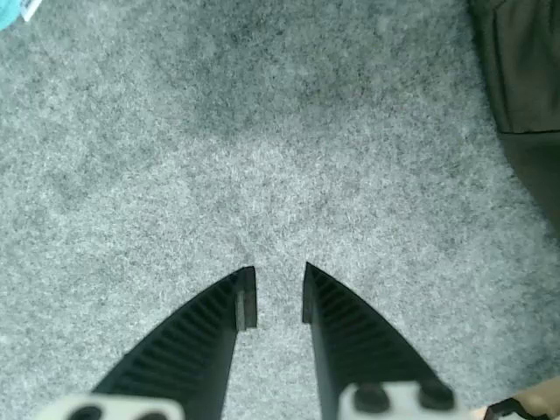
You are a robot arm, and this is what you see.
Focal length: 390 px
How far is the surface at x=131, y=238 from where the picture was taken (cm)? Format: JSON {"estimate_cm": 18.6}
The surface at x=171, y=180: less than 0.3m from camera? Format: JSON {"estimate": true}
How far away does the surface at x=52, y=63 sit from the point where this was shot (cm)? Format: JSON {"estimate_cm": 15.7}
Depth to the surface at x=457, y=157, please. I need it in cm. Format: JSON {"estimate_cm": 17.2}
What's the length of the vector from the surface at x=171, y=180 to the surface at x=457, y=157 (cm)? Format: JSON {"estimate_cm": 12.5}
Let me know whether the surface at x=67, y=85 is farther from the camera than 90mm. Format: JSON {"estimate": true}
